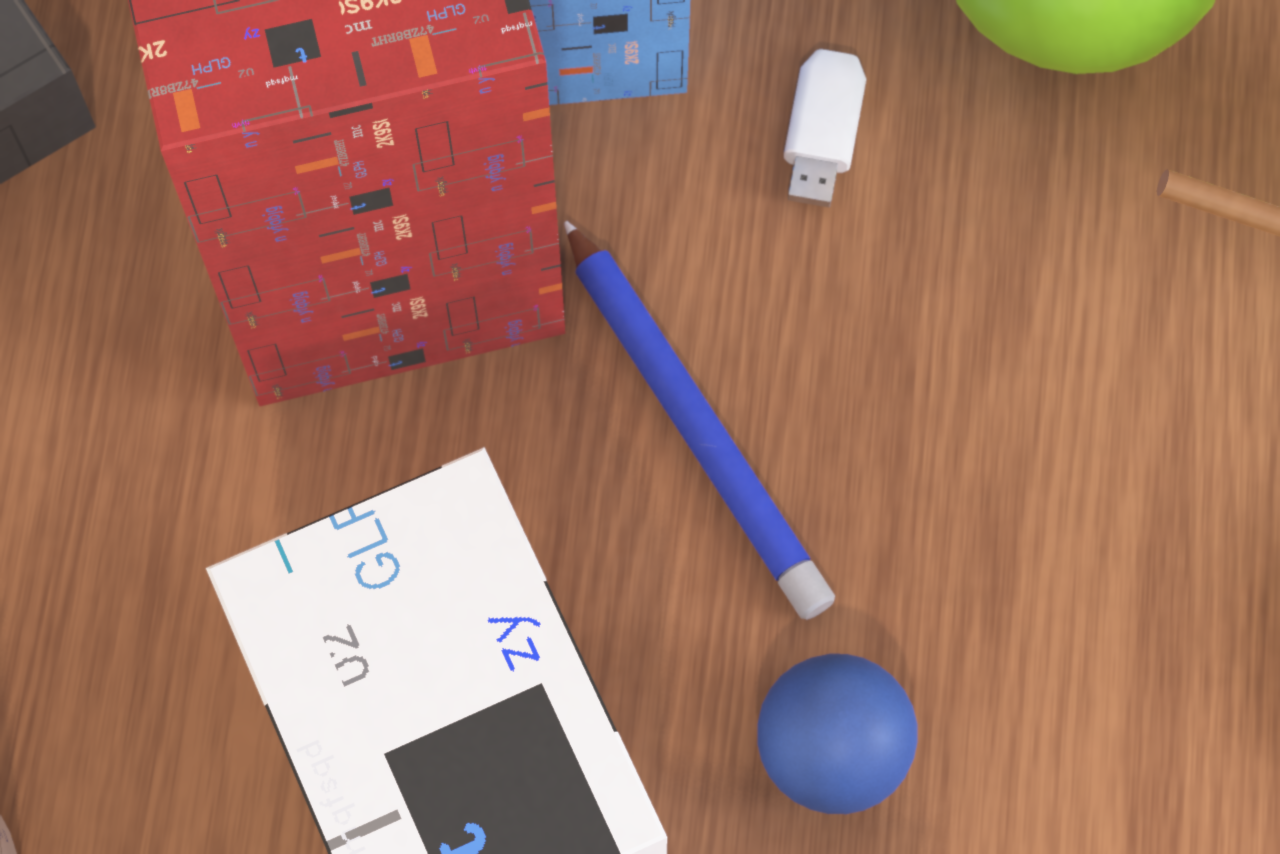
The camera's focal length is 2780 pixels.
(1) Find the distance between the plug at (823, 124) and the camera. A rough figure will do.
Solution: Approximately 78 cm
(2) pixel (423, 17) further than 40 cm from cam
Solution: Yes
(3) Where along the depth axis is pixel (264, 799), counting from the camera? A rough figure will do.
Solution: Approximately 72 cm
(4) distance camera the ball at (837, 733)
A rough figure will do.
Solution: Approximately 69 cm
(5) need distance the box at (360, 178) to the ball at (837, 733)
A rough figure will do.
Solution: Approximately 18 cm
